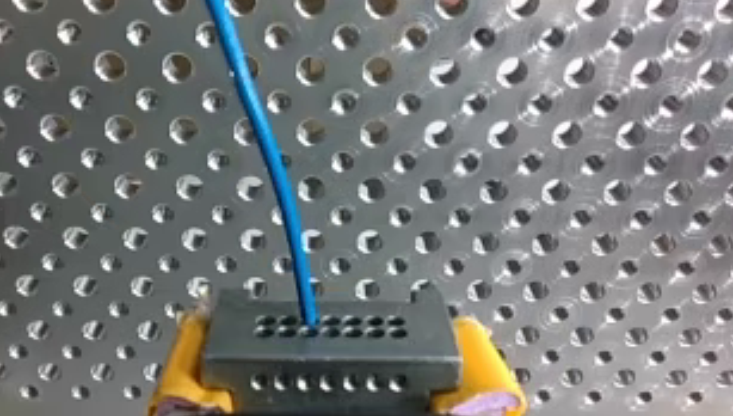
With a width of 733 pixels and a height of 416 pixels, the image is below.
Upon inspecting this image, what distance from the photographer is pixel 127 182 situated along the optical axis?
237 mm

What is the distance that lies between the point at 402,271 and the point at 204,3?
112 mm

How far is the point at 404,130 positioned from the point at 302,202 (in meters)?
0.04

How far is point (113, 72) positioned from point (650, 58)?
16.1 cm

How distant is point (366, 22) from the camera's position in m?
0.21

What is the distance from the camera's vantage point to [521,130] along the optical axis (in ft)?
0.76

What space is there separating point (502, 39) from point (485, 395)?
131 millimetres

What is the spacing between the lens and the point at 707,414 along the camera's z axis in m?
0.29

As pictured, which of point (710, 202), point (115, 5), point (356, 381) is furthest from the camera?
point (710, 202)

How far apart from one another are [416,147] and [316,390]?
0.13 meters

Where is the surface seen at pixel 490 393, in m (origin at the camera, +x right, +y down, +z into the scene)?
(0.019, 0.029, 0.113)

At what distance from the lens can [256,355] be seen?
0.366 feet

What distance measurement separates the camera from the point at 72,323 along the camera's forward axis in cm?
25.8

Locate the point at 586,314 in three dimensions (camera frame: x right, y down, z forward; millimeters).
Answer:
(80, 39, 267)

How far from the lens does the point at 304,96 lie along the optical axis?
0.725ft

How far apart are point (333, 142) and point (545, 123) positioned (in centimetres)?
6.6

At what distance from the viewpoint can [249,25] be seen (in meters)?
0.21

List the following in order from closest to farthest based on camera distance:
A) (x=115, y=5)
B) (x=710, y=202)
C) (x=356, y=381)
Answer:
(x=356, y=381), (x=115, y=5), (x=710, y=202)

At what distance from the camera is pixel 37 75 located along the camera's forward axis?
0.697 ft

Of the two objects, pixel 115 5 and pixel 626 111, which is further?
pixel 626 111

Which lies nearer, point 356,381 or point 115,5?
point 356,381

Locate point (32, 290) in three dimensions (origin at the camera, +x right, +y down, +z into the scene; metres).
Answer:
(-0.120, 0.029, 0.251)
